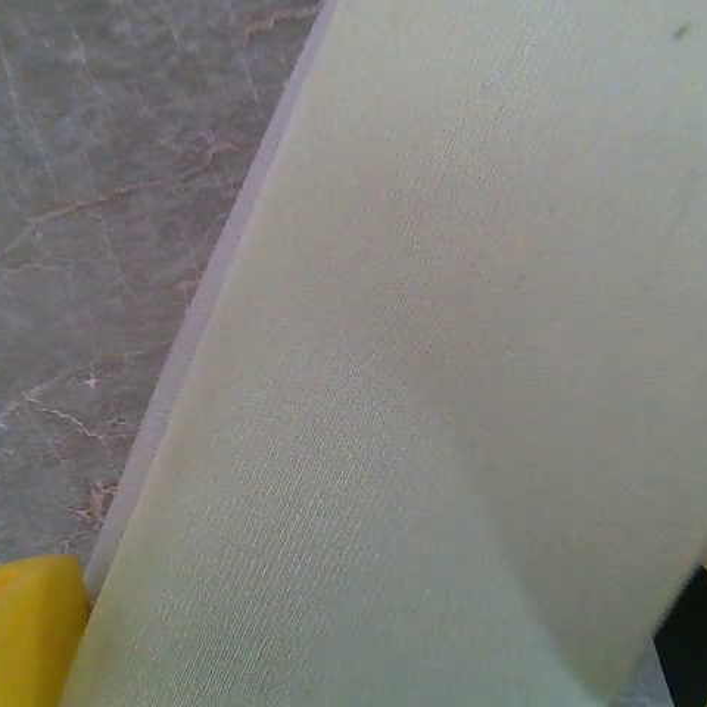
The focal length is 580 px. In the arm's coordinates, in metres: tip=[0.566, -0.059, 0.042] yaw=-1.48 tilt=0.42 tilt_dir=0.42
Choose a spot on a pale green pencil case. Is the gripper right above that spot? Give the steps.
Pale green pencil case: pixel (479, 368)
Where the gripper would land: (361, 569)
Error right in the picture ≈ 0.018 m
Error up in the picture ≈ 0.033 m
Picture right, in the arm's axes = (cos(yaw), sin(yaw)) = (cos(-1.48), sin(-1.48)) = (0.091, -0.996)
Picture up, in the arm's axes = (-sin(yaw), cos(yaw)) = (0.996, 0.091)
Move = error right · picture right + error up · picture up = 0.018 · (0.091, -0.996) + 0.033 · (0.996, 0.091) = (0.035, -0.015) m
New position = tip + move = (0.566, -0.059) + (0.035, -0.015) = (0.601, -0.074) m
Length of the move = √(0.035² + (-0.015)²) = 0.038 m
Lined up (within 0.02 m)? 0.038 ≥ 0.02, so no
